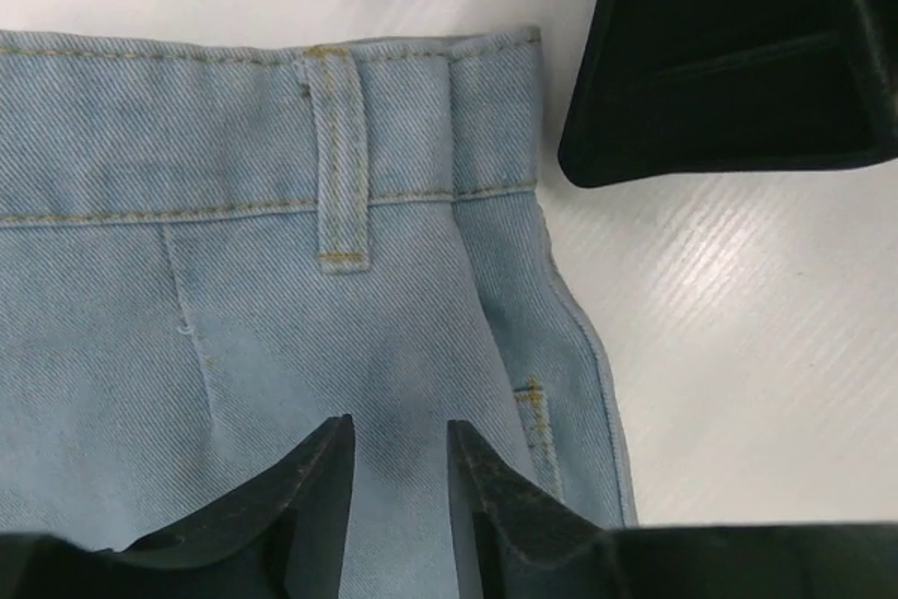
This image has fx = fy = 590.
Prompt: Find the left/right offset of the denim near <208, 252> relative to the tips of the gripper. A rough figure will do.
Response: Left: 5cm

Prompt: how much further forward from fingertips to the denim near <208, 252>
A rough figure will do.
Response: 4cm

